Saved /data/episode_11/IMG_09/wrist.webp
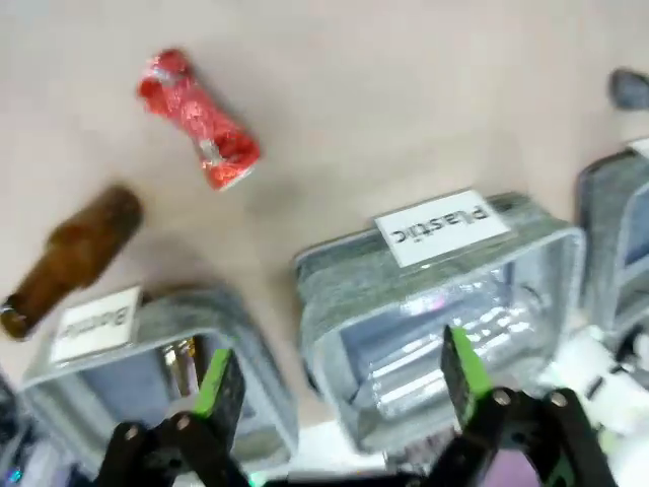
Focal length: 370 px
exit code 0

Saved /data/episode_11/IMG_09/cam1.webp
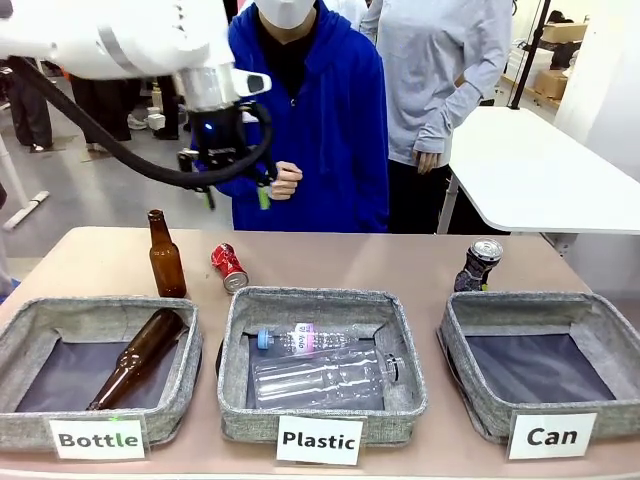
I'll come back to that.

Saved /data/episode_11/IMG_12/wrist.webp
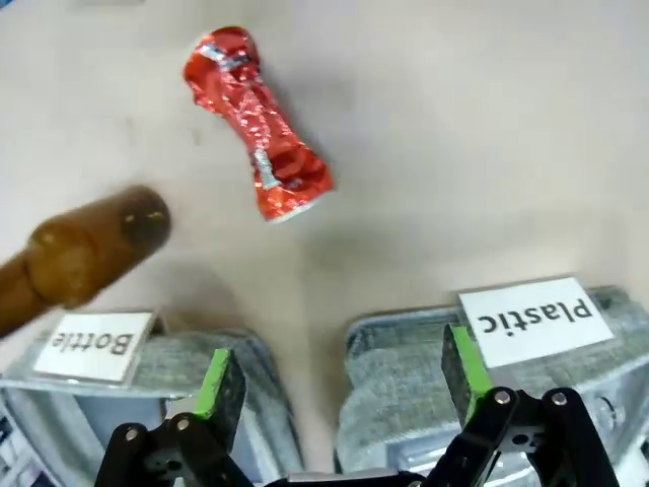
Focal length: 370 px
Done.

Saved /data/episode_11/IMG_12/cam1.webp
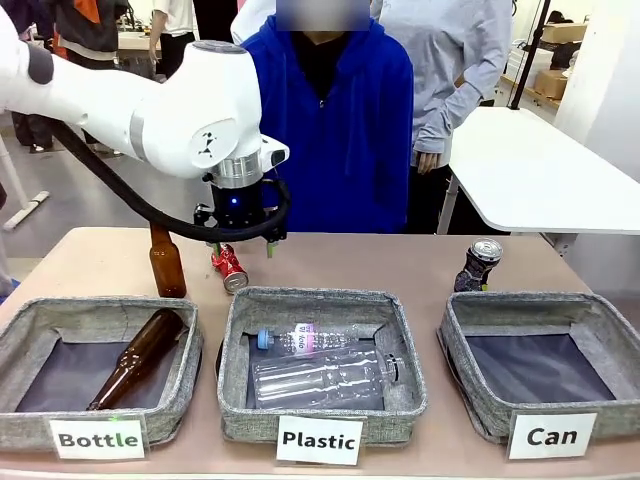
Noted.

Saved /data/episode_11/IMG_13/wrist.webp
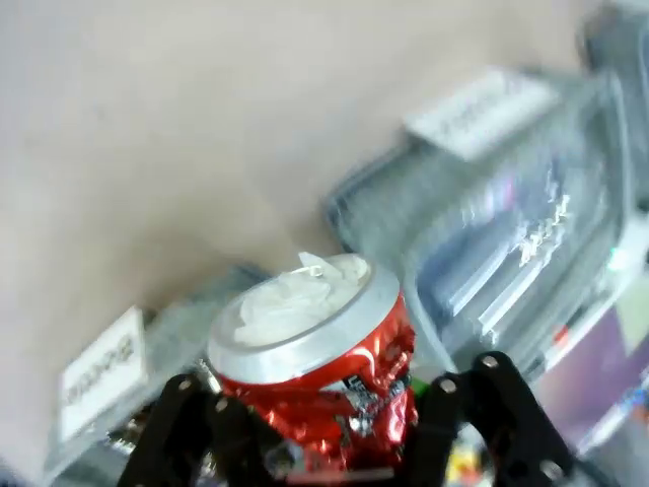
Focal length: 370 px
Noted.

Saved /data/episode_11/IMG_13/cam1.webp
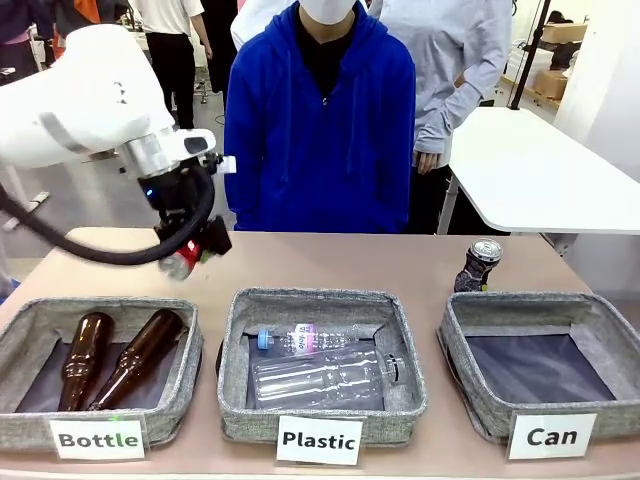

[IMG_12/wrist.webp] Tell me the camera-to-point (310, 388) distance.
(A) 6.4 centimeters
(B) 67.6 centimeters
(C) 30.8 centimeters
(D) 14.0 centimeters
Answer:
C
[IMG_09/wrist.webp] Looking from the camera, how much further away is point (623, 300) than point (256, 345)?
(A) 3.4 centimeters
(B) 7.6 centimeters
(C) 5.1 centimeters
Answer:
B
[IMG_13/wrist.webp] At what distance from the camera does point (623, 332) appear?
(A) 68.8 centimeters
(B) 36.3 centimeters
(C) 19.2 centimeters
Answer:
A
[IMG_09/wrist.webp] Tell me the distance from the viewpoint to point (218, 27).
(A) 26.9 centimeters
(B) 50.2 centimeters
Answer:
A
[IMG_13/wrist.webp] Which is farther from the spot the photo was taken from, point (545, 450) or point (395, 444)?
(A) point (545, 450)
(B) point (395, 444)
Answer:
B
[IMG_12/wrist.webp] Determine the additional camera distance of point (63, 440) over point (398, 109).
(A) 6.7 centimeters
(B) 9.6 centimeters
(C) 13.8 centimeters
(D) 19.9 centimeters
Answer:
A
